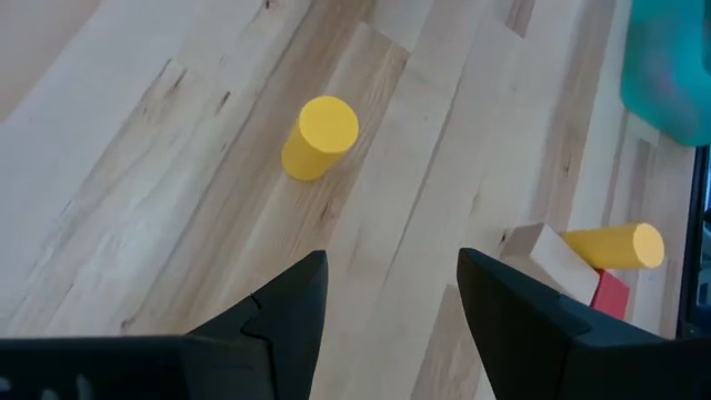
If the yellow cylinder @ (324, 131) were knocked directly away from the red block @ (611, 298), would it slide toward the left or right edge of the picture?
left
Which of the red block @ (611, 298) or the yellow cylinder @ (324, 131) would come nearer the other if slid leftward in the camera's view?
the red block
